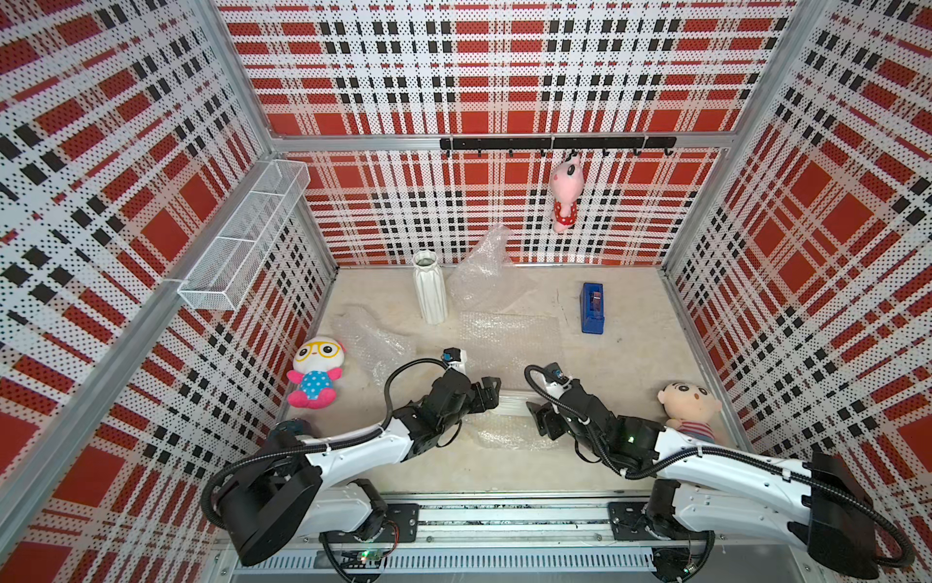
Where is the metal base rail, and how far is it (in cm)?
(409, 530), 73.7 cm
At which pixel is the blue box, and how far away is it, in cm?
(593, 321), 102.5 cm
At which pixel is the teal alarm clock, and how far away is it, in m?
(298, 426), 0.805 m
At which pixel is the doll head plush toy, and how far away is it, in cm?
(690, 409), 84.1 cm
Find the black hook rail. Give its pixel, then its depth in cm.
(480, 144), 89.8 cm
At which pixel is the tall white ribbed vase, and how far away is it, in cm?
(430, 288), 96.8 cm
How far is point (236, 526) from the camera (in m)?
0.417
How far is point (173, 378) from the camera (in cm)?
64.5
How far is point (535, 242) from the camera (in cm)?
123.4
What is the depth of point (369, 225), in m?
1.155
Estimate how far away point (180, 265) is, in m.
0.646
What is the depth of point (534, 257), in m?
1.278
